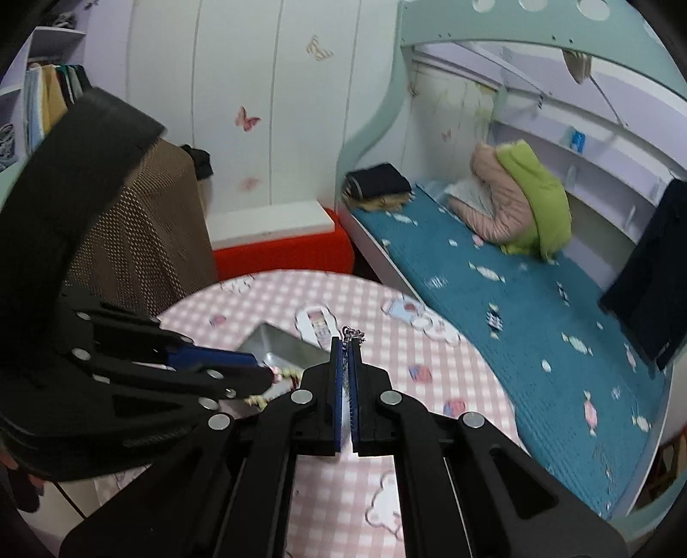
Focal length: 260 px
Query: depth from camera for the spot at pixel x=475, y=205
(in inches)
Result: 48.1 in
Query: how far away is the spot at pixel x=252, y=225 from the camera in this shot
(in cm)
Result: 119.1 cm
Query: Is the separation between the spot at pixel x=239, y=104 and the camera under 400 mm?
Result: no
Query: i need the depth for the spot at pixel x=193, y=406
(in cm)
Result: 7.3 cm
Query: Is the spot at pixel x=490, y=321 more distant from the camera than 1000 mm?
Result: no
